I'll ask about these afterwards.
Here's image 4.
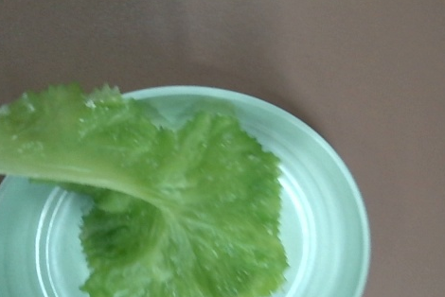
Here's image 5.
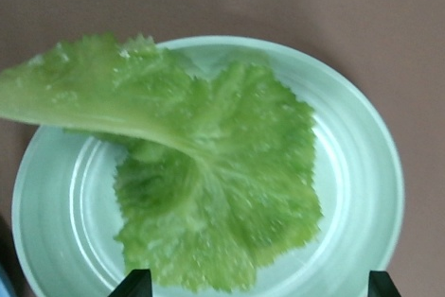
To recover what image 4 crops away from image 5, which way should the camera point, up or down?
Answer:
down
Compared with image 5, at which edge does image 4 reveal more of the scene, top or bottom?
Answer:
top
